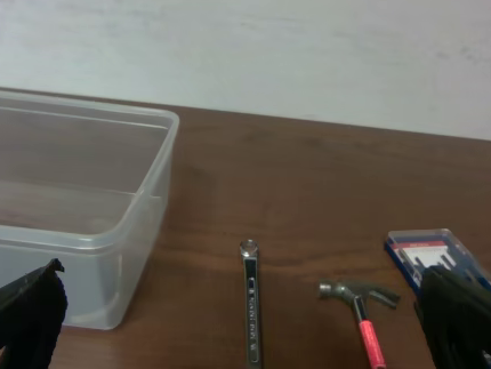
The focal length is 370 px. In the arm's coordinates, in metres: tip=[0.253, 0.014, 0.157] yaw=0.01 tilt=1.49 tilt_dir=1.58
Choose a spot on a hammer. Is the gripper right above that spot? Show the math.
Hammer: at (351, 290)
Where the gripper would land: below the picture
Gap right in the picture ≈ 0.104 m
Gap up in the picture ≈ 0.151 m
Picture right, in the arm's axes = (cos(yaw), sin(yaw)) = (cos(0.01), sin(0.01)) = (1.000, 0.010)
Picture up, in the arm's axes = (-sin(yaw), cos(yaw)) = (-0.010, 1.000)
Move = gap right × picture right + gap up × picture up = 0.104 × (1.000, 0.010) + 0.151 × (-0.010, 1.000) = (0.102, 0.152) m
Goal = tip + move = (0.253, 0.014) + (0.102, 0.152) = (0.355, 0.166) m
Distance to move = √(0.102² + 0.152²) = 0.183 m
Lined up (within 0.02 m)? 0.183 ≥ 0.02, so no
